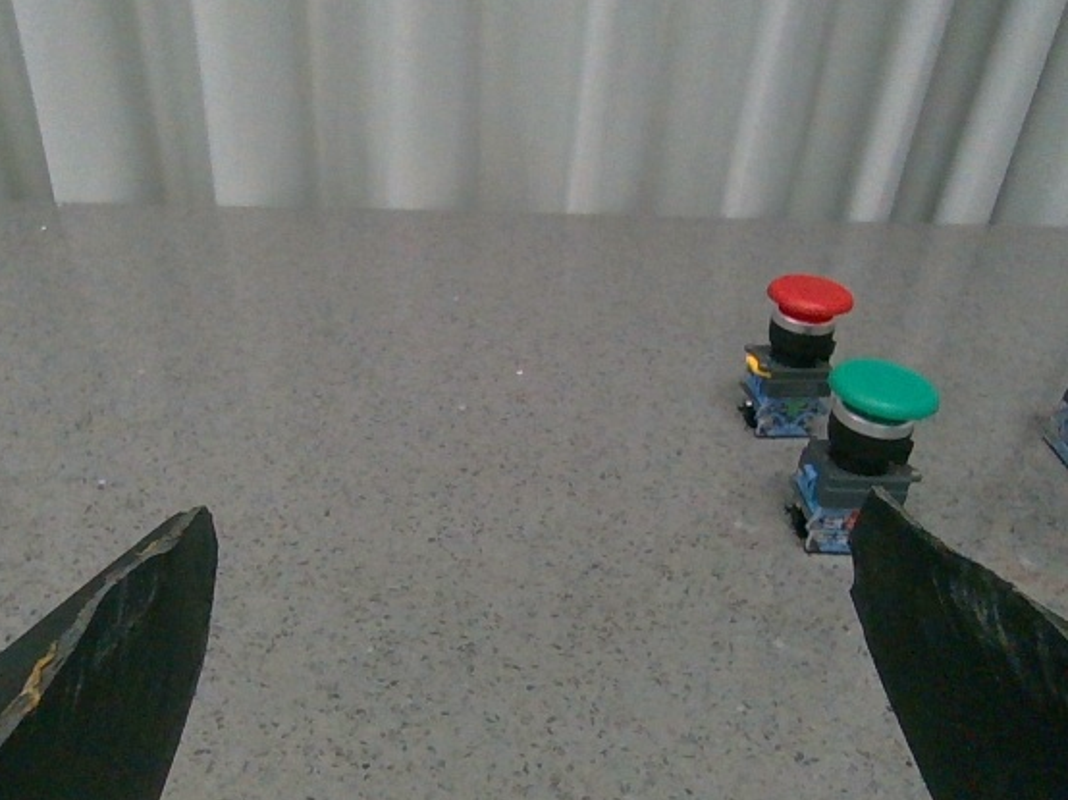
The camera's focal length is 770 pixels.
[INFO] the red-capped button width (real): 0.037 m
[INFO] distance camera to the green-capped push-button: 0.283 m
